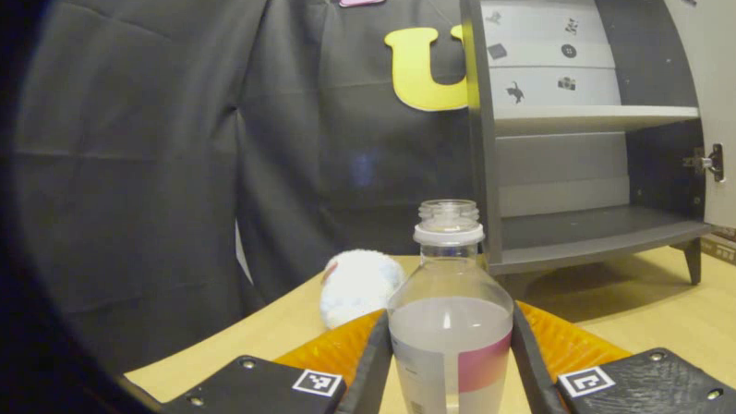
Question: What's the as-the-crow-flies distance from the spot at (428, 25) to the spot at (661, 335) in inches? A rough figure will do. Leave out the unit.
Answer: 41

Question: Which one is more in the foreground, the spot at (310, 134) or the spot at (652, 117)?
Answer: spot at (652, 117)

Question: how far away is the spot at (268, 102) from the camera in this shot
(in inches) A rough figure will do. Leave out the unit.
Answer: 35

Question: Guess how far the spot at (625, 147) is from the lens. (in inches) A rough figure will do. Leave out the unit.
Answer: 18

